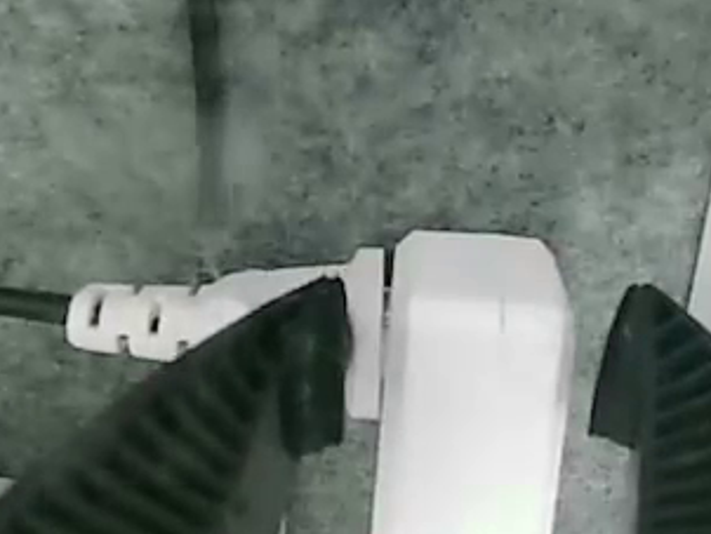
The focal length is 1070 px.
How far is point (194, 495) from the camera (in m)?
0.095
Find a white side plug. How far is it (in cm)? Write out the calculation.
Pixel: (481, 316)
Edges: (379, 455), (558, 469)
Span in the image = √((558 − 379)² + (469 − 455)²) = 180 px
Physical span ≈ 2.1 cm
Depth = focal length × physical span / span in the image = 1070 × 2.1 / 180 = 12.5 cm
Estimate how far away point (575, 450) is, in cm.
14.9
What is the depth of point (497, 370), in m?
0.124
